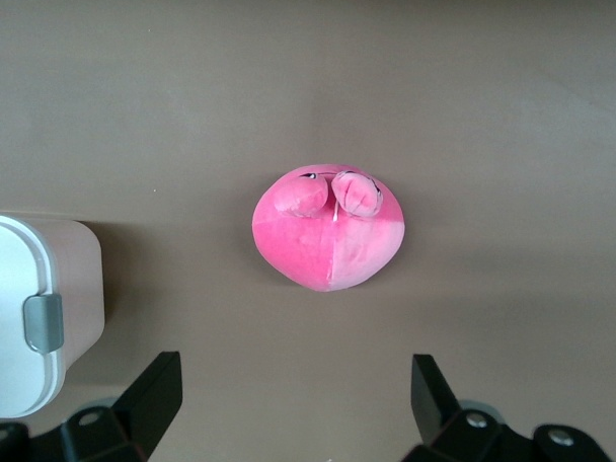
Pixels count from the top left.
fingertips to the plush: Right 1 cm, then up 3 cm, then forward 26 cm
